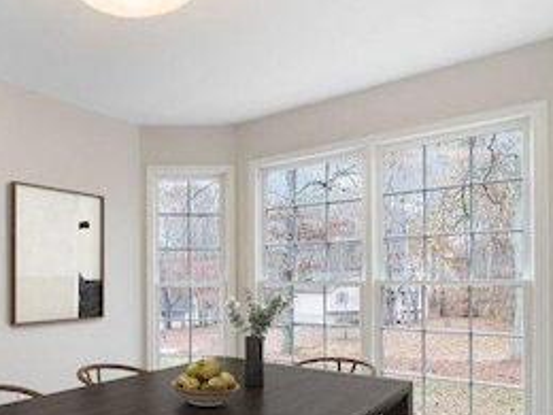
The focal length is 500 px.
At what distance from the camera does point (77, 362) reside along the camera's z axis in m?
3.33

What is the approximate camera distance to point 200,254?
4217mm

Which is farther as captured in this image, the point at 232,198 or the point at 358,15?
the point at 232,198

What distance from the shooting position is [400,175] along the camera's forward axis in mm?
3785

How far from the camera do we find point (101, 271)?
3.59 metres

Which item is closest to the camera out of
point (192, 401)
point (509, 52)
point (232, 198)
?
point (192, 401)

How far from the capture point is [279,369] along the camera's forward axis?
2.67m

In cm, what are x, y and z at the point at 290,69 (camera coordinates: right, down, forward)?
(2, -82, 333)

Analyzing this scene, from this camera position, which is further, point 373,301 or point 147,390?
point 373,301

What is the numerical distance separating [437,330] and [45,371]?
2.59 m

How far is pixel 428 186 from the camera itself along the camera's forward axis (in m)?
3.70

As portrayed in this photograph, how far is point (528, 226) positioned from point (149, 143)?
8.63 ft

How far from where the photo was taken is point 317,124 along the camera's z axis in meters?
4.03

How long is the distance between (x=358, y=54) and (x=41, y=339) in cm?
265

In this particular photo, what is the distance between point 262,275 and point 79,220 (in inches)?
60.8

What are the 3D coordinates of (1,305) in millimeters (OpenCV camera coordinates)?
(-1750, 616, 2812)

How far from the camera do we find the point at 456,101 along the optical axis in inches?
142

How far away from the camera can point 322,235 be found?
13.2 feet

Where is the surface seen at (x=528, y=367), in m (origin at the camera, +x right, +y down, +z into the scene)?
(1.35, 0.95, 3.33)

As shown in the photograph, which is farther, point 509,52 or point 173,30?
point 509,52

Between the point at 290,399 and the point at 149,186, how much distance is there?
2.53 meters

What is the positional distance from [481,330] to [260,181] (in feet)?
6.02

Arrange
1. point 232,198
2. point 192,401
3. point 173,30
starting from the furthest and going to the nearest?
point 232,198
point 173,30
point 192,401
